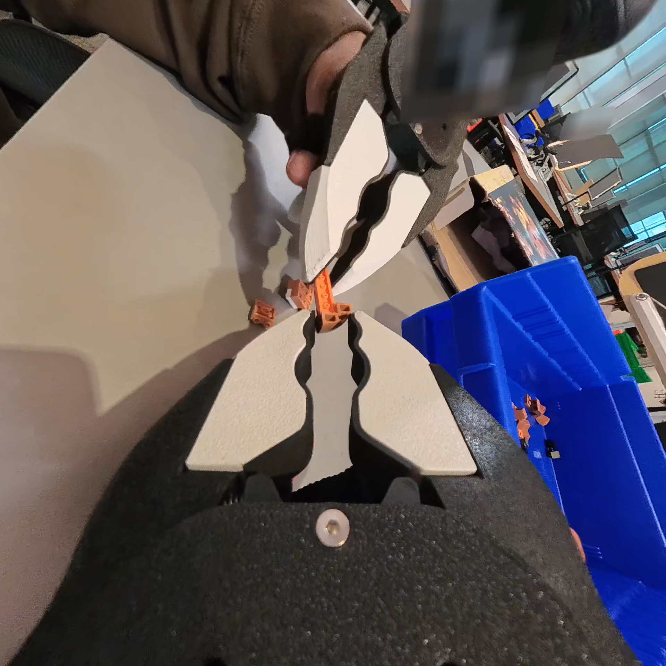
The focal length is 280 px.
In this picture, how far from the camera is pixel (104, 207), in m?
0.163 metres
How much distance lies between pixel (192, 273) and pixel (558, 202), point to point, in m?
4.972 metres
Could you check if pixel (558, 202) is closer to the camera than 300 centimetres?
nope
